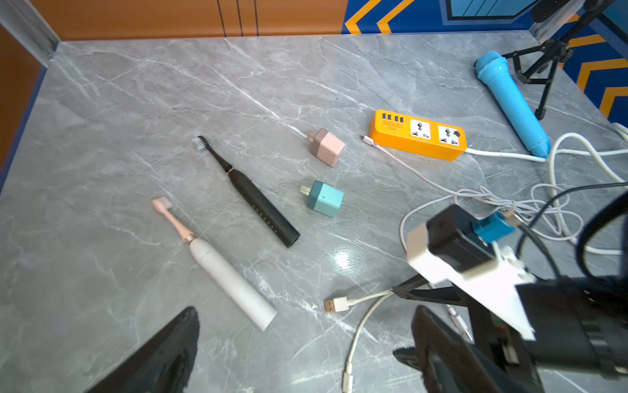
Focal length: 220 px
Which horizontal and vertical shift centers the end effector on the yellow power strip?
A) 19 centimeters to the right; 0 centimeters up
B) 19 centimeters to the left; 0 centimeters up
A
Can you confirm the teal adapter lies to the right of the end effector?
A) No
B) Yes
B
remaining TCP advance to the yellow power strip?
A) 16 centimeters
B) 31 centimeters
B
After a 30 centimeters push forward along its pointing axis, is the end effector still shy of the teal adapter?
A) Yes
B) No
B
